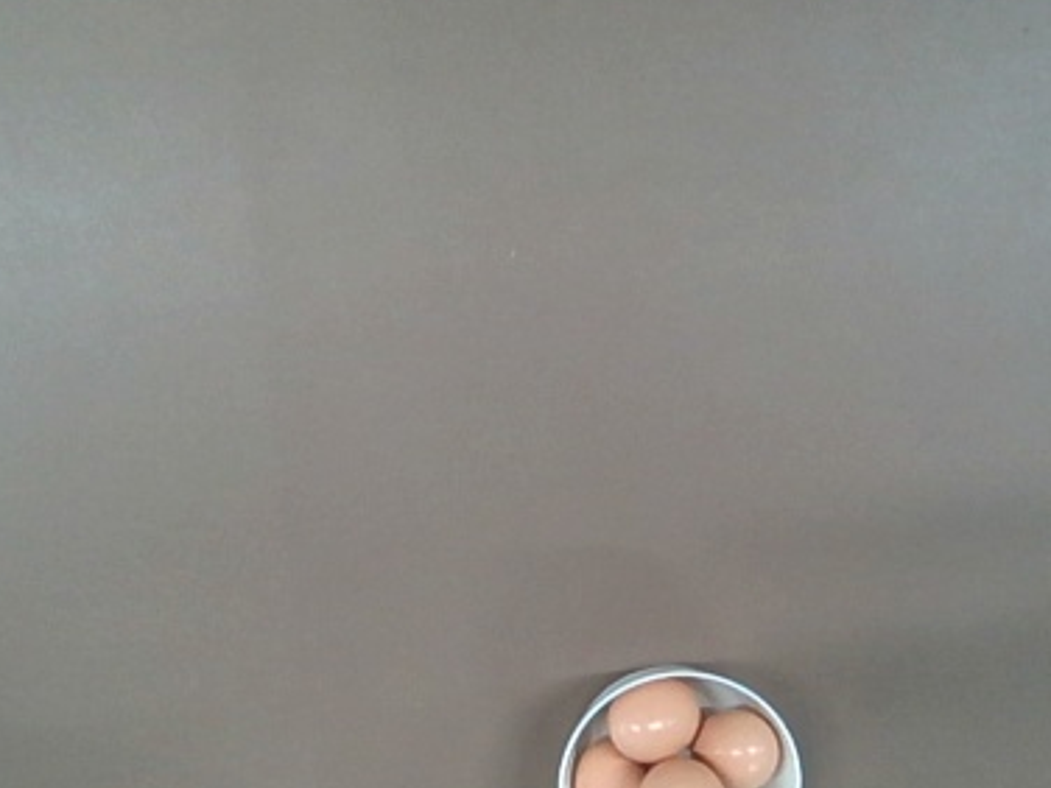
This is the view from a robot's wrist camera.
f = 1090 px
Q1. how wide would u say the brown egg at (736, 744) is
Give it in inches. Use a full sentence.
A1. The estimated width of the brown egg at (736, 744) is 1.5 in.

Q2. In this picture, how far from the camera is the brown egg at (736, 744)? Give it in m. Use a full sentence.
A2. Seen from the camera, the brown egg at (736, 744) lies at a depth of 0.524 m.

